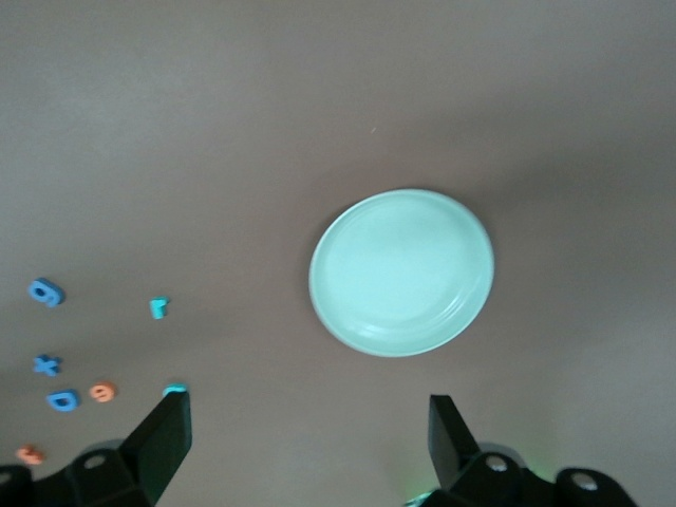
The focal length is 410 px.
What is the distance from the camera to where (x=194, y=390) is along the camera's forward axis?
20.74 inches

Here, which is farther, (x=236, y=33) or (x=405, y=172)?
(x=405, y=172)

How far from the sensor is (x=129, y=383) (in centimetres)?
52.0

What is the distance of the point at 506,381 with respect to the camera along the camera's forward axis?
532mm

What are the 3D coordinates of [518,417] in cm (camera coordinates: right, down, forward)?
(24.4, 22.3, 55.7)

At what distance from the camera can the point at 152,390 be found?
52.5 cm

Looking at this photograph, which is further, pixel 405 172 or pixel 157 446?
pixel 405 172

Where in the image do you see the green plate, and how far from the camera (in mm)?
(400, 273), 465 mm

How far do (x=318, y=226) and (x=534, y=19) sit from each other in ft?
0.935

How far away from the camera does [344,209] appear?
43.9 centimetres

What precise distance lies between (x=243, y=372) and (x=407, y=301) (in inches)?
8.88

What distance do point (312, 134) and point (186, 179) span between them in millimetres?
138

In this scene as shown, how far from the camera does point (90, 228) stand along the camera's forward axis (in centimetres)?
44.0

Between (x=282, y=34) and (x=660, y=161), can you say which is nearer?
(x=282, y=34)

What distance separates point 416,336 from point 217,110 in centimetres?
33.0

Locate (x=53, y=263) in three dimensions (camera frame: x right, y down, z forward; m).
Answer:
(-0.322, 0.009, 0.454)

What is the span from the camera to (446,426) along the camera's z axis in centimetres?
12.4

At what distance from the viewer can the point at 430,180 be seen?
428 mm
